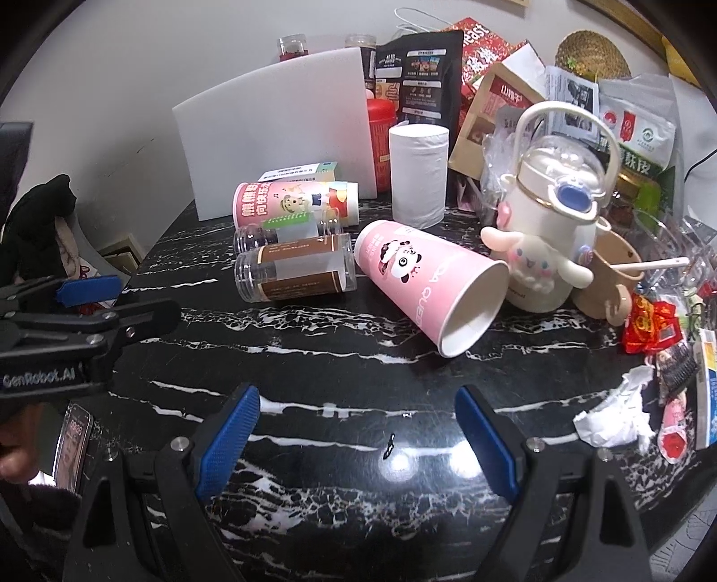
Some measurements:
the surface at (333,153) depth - 369 millimeters
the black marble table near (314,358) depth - 249 millimeters
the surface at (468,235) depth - 341 millimeters
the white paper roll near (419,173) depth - 297 millimeters
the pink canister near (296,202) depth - 326 millimeters
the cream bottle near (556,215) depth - 160 millimeters
